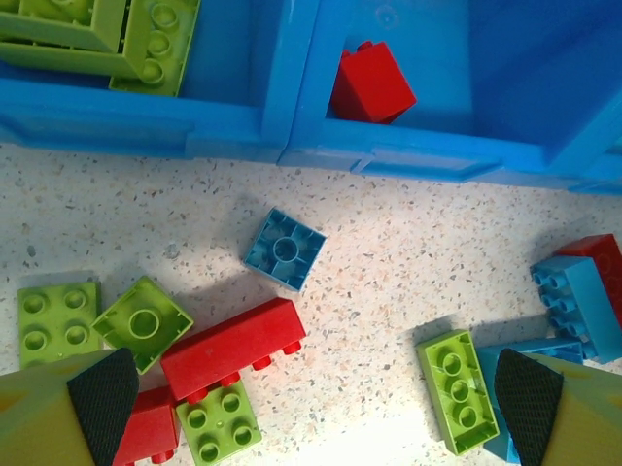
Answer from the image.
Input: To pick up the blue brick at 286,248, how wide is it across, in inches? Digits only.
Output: 1.2
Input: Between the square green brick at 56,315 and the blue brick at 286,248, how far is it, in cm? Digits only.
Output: 11.0
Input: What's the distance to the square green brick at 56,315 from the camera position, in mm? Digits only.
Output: 170
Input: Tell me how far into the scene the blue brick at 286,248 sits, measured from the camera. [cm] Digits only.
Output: 19.5
